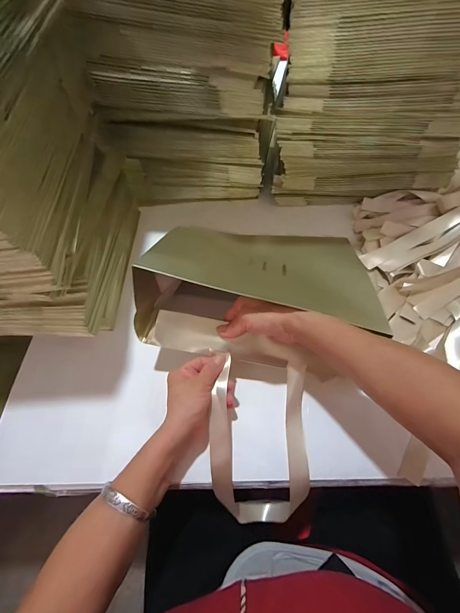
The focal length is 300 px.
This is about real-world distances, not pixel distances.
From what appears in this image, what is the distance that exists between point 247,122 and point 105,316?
39.8 centimetres

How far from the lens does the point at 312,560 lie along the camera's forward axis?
1.172 feet

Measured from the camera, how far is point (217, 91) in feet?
1.363

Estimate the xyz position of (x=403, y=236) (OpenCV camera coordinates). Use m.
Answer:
(0.304, -0.122, 0.520)

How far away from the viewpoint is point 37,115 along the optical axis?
30.6 cm

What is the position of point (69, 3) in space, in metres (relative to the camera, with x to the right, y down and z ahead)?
(-0.196, -0.371, 0.363)

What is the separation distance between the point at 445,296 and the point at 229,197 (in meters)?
0.438

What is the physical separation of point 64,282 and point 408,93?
0.551 m

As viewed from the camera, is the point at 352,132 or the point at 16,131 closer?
the point at 16,131

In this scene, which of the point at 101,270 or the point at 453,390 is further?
the point at 101,270

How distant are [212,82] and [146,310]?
32.2 cm

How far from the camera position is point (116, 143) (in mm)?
531

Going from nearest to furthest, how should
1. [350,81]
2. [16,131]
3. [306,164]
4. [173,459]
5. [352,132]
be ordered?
1. [16,131]
2. [173,459]
3. [350,81]
4. [352,132]
5. [306,164]

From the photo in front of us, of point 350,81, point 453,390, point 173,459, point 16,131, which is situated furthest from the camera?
point 350,81

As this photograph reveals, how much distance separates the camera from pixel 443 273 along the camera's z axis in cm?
47.9

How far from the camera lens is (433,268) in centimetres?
49.4

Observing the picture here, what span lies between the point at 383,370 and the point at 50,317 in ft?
1.395

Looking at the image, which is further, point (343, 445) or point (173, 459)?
point (343, 445)

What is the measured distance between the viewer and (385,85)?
0.442m

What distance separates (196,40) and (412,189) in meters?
0.449

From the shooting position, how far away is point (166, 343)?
405 millimetres

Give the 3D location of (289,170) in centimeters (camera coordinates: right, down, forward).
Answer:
(11.5, -26.1, 57.2)

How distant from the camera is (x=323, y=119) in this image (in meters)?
0.501
